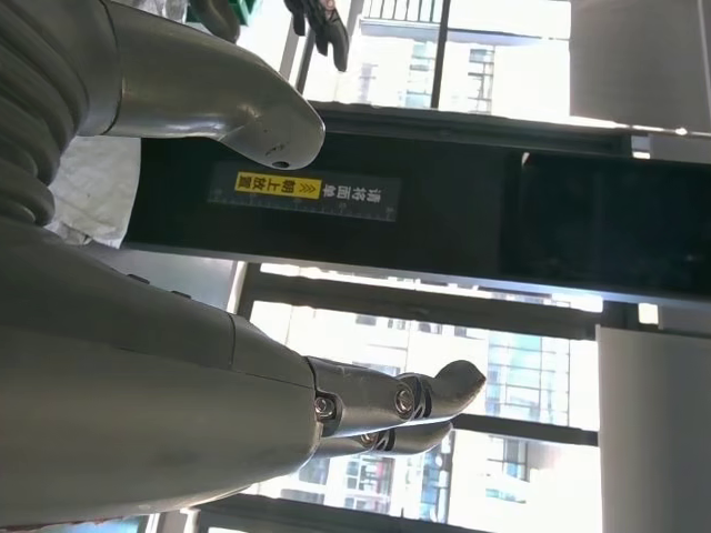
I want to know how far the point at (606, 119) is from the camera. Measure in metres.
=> Along the camera's viewing axis, the point at (606, 119) is 1.81 m out.
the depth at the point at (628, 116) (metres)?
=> From where the picture was taken, the point at (628, 116) is about 1.79 m away.
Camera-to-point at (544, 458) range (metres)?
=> From the look of it, the point at (544, 458) is 1.93 m from the camera.
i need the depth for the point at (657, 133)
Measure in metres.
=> The point at (657, 133) is at a depth of 1.78 m.
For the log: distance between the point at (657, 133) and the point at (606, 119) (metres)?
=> In the real scene, the point at (657, 133) and the point at (606, 119) are separated by 0.20 m, point to point.
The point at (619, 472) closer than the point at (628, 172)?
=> nope
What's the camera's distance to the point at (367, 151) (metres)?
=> The estimated depth of the point at (367, 151) from the camera is 0.46 m.
